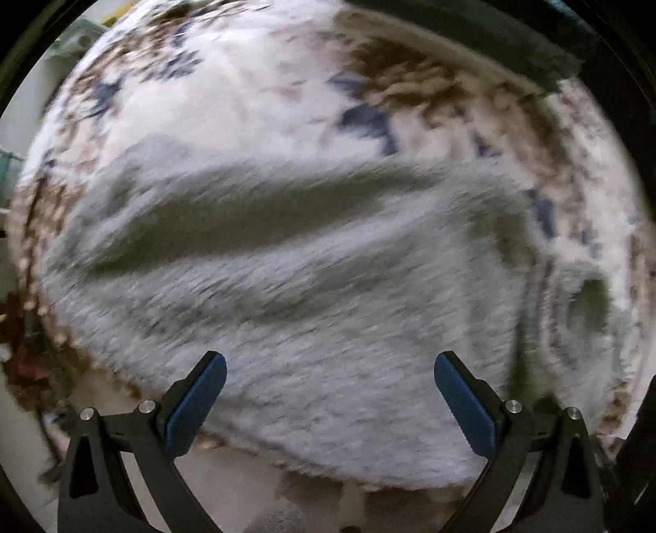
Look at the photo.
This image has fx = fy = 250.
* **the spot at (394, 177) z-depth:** 0.17 m
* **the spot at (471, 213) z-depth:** 0.17 m
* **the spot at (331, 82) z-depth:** 0.17 m
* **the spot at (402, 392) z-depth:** 0.15 m
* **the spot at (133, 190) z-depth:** 0.15 m
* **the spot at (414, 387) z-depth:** 0.15 m
